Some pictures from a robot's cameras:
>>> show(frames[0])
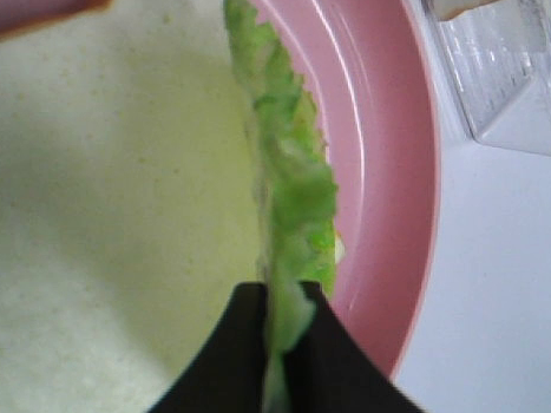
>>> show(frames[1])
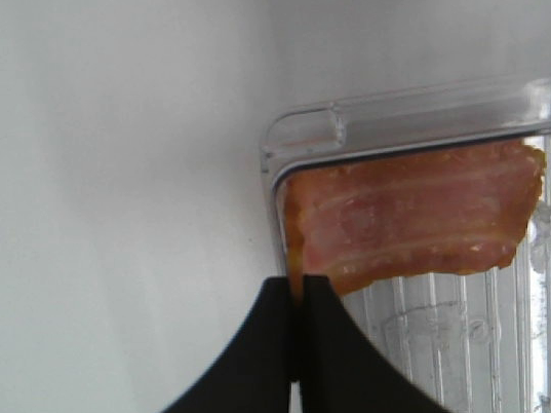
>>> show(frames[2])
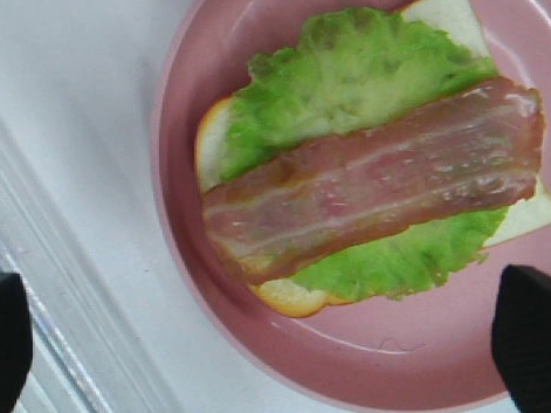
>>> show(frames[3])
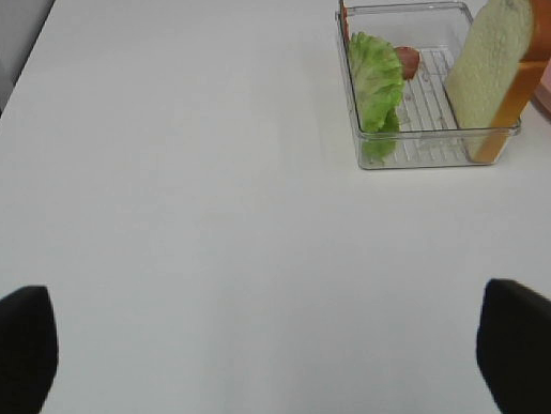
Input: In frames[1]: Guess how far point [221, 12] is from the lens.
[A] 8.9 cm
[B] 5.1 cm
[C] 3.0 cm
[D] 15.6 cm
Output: [D]
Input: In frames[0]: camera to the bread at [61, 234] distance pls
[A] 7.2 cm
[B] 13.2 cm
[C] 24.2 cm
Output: [B]
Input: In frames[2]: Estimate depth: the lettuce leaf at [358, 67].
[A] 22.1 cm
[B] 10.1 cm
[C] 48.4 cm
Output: [A]
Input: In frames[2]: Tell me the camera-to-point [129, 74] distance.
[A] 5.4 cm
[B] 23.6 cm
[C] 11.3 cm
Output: [B]
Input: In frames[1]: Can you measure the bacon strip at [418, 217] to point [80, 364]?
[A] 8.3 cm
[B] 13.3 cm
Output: [B]
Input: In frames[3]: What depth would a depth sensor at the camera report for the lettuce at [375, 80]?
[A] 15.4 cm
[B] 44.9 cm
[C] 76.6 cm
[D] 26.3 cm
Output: [B]
